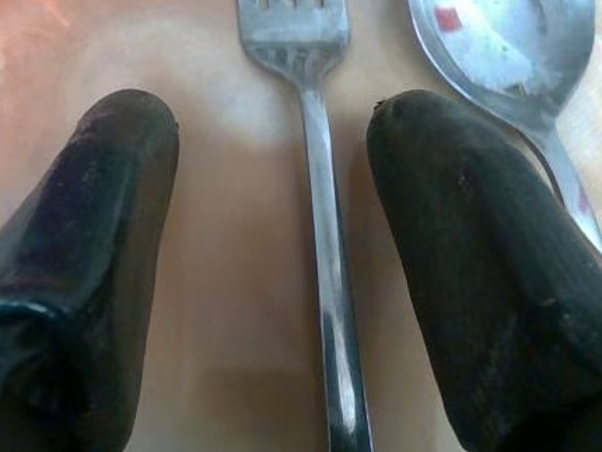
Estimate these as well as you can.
What's the distance from my viewpoint to point (279, 67)? -> 11.3 cm
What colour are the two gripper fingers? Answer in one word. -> Black
Tell me the distance from the viewpoint to the fork at (308, 123). -> 10.8 cm
How far apart are the fork at (308, 123) and point (546, 139) in real space, point to point? -> 4.8 cm
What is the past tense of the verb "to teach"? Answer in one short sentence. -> The past tense of "to teach" is "taught".
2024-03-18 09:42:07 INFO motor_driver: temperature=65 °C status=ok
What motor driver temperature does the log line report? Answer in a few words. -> 65 °C
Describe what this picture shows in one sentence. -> A metal fork lies between two dark gripper fingers, with a metal spoon at the upper right, on a tan surface.
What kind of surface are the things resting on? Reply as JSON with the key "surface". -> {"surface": "smooth, tan, slightly shiny surface"}
Point (213, 88) — depth? -> 11.4 cm
